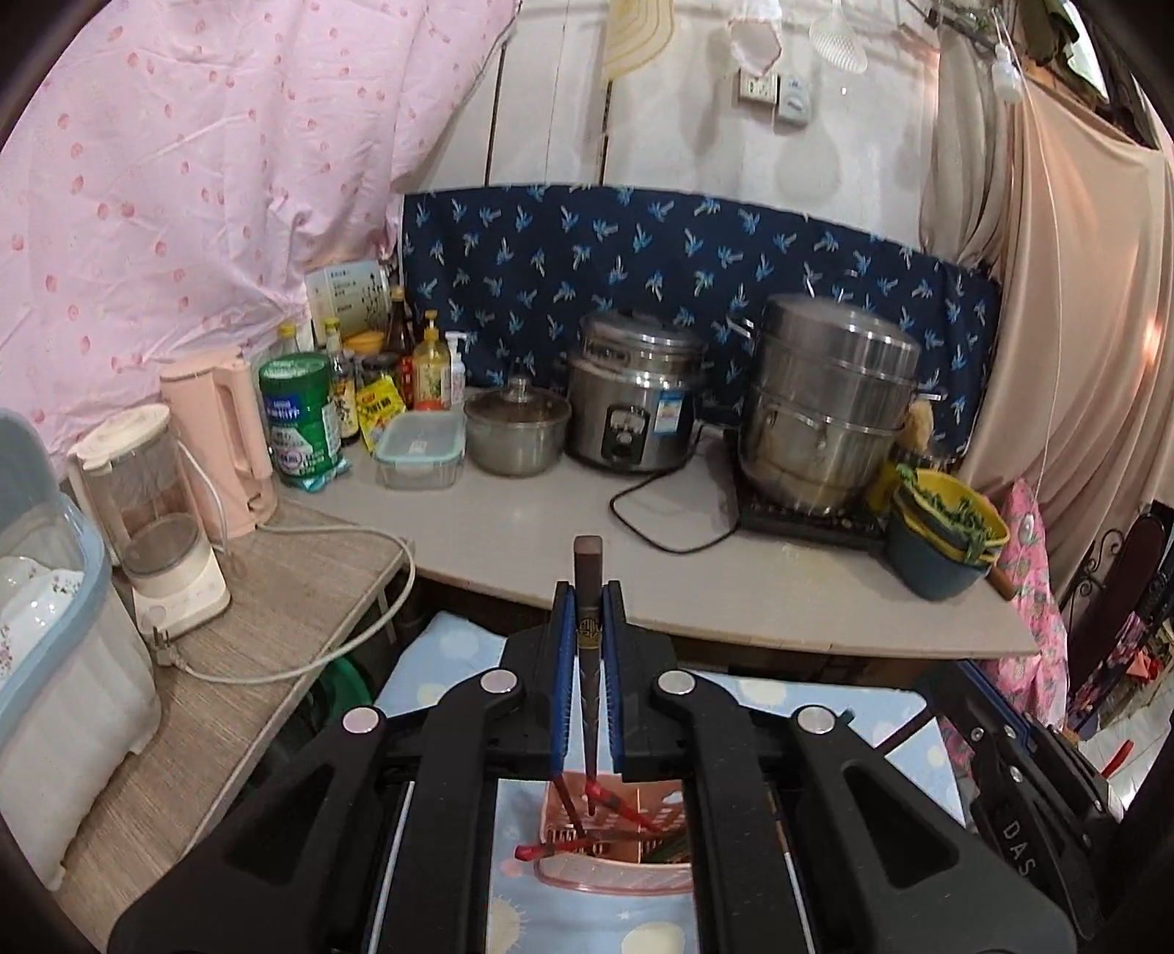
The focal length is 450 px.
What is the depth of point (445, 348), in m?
0.898
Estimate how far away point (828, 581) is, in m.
0.601
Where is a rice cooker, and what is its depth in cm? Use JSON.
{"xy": [633, 389], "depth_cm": 71.6}
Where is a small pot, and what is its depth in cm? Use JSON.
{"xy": [515, 428], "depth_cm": 72.3}
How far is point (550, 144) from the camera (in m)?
0.860
